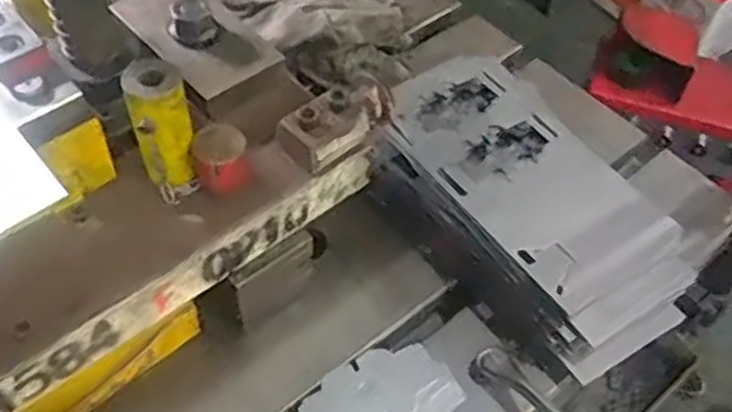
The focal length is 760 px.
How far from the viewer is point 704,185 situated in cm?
77.3

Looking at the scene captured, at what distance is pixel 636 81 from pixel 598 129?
412 millimetres

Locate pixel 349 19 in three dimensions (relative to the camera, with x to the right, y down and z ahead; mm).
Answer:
(-18, -204, 828)

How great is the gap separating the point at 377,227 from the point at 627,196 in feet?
0.739

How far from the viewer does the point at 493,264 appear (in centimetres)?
64.8

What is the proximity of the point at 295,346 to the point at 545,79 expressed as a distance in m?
0.412

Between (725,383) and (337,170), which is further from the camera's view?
(725,383)

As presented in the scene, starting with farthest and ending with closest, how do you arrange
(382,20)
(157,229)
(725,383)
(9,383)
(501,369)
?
(725,383) > (382,20) > (501,369) > (157,229) > (9,383)

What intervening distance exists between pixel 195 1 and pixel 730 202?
55.6cm

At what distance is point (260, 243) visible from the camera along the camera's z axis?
23.51 inches

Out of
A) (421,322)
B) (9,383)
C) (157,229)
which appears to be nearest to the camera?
(9,383)

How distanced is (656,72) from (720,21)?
1641 millimetres

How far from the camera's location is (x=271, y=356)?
0.664 meters

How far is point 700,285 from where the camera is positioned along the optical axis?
78.4cm

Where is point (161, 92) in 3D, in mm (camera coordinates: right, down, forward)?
(-139, -77, 516)

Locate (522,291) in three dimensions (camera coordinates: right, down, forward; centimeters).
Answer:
(13.0, 7.1, 62.9)

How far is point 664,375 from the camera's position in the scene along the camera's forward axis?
93.6 centimetres

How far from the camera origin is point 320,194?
1.989 ft

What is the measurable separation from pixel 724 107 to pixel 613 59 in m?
0.195

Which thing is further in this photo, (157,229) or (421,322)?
(421,322)

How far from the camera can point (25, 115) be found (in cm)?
50.2

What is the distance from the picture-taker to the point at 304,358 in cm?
66.5
